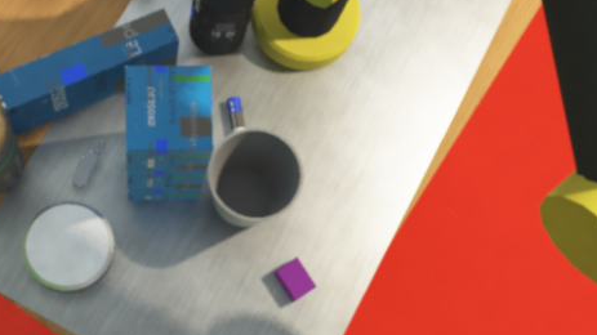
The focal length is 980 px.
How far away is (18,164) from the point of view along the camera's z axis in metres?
0.92

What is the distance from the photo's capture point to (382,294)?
6.258ft

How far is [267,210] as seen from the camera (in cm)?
98.2

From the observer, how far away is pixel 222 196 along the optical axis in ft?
3.21

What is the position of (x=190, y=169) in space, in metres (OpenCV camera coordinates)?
(-0.095, 0.002, 0.849)

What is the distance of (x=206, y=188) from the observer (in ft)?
3.22

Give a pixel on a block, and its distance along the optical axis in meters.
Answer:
[294,280], 0.955 meters

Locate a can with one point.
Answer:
[68, 246]

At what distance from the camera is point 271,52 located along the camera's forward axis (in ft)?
3.30

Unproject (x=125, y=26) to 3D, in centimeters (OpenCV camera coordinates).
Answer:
(-16.3, -13.3, 91.7)

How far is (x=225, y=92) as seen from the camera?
1008 millimetres

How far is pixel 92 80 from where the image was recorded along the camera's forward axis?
35.96 inches
